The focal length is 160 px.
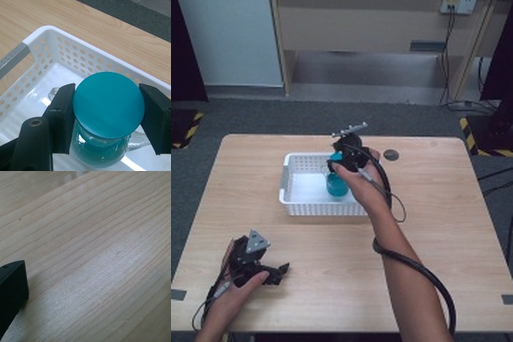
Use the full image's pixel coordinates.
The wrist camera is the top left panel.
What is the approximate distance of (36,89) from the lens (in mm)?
257

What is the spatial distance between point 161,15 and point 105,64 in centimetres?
128.5

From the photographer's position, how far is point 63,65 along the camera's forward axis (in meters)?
0.275

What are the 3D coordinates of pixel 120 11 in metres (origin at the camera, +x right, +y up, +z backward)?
(0.289, 0.608, -1.246)

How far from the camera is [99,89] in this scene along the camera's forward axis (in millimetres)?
87

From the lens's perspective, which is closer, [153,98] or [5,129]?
[153,98]

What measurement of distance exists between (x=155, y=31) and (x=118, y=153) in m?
1.227

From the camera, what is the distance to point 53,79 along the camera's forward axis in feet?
0.868

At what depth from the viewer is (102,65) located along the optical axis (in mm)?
212

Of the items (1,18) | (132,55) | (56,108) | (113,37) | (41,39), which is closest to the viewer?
(56,108)

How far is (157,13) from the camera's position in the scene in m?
1.226

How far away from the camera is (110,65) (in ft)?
0.659

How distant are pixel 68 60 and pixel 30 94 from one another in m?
0.081

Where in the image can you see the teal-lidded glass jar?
[108, 117]

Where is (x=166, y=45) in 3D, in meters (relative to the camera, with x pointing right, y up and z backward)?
(0.160, 0.078, -0.297)

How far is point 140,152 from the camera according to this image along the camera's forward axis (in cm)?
20.7

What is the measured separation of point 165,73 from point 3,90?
0.914 feet

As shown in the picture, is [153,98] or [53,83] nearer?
[153,98]
